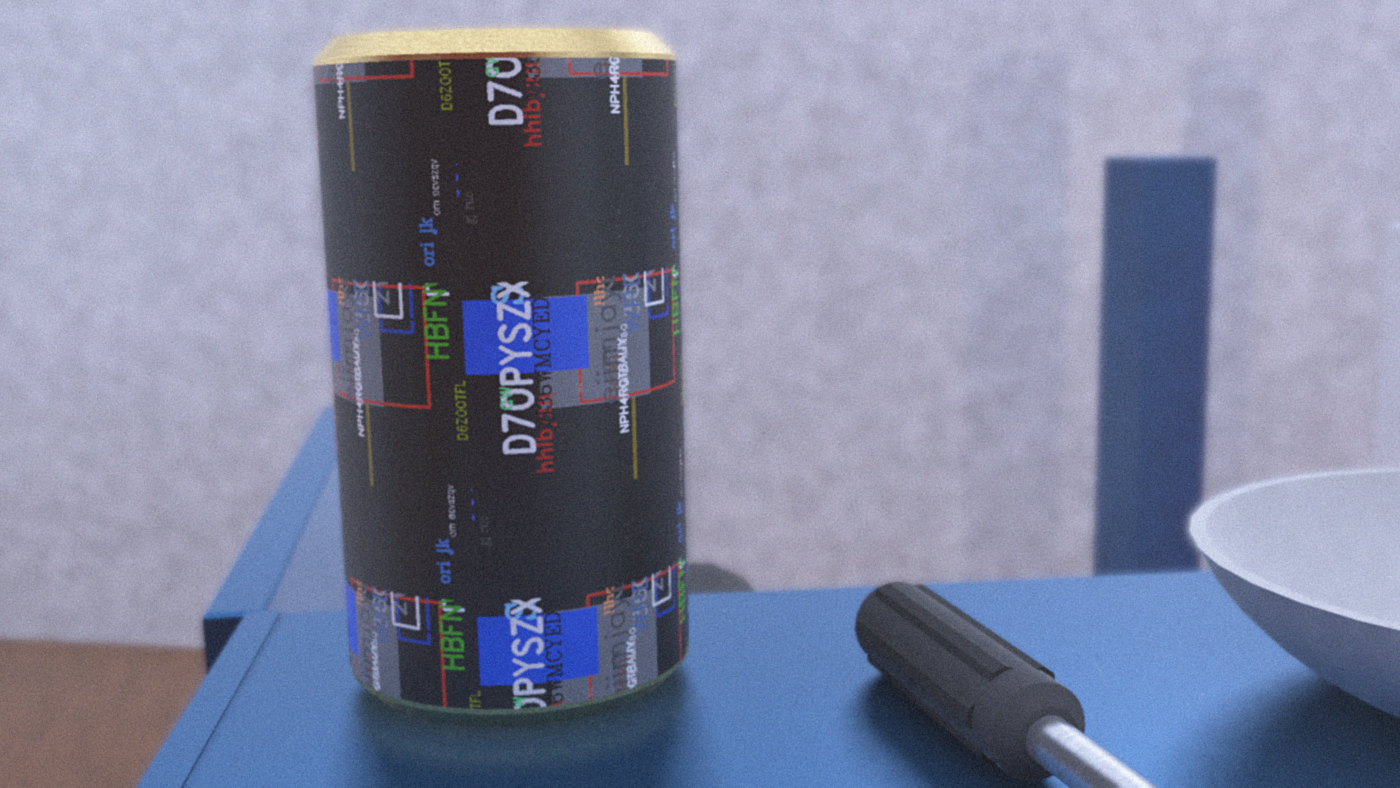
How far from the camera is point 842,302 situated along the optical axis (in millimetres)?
3802

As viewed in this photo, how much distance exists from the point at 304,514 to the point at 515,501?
18.1 cm

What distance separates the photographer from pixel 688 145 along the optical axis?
12.471 ft

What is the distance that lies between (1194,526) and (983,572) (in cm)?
364.5

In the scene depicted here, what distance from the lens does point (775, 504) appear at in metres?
3.927

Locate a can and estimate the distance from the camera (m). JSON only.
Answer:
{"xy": [506, 366], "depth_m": 0.260}

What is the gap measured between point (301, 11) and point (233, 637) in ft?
12.630

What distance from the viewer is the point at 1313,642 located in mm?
253

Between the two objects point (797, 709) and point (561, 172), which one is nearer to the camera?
point (561, 172)

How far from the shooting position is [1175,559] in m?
2.669

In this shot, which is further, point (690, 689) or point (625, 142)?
point (690, 689)

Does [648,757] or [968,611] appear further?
[968,611]

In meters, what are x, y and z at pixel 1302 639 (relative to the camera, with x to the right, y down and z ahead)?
(0.100, 0.041, 0.256)

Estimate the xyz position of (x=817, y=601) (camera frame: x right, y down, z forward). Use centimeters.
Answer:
(2.6, 4.6, 34.3)

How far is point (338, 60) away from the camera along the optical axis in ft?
0.857

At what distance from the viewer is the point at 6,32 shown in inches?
160.65

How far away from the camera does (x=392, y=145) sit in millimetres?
256

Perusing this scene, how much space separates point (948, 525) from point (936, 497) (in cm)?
7.7
